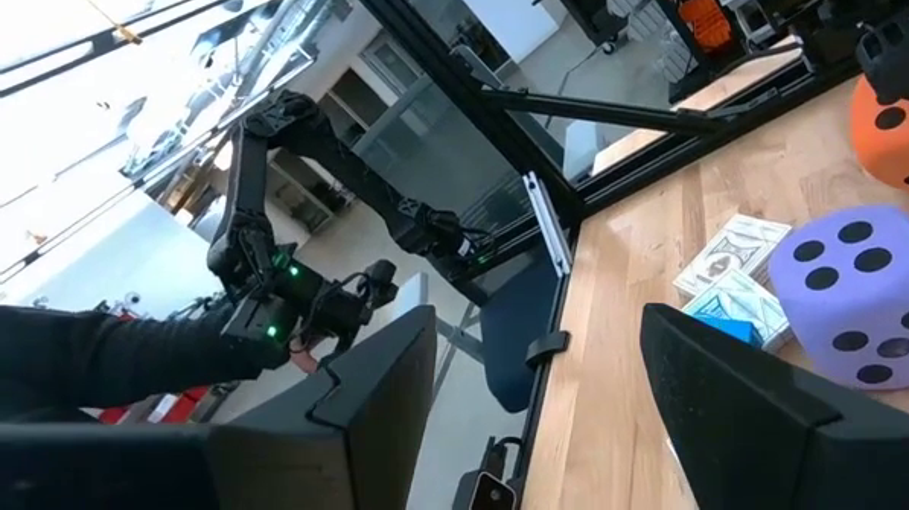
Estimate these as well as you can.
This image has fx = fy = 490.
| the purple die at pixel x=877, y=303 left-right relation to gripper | Right. |
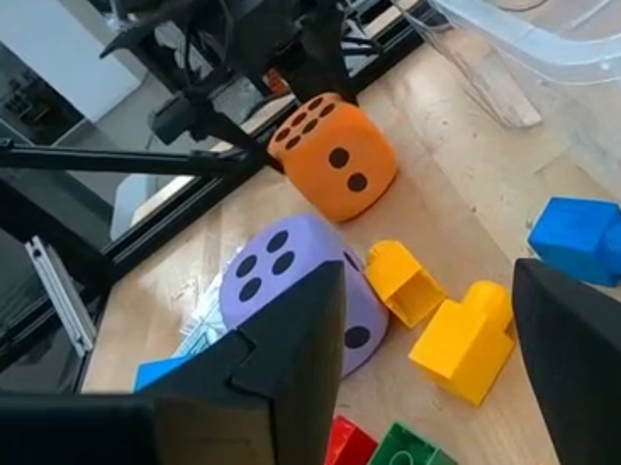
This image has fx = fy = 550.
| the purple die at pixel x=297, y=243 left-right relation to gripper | Left. |
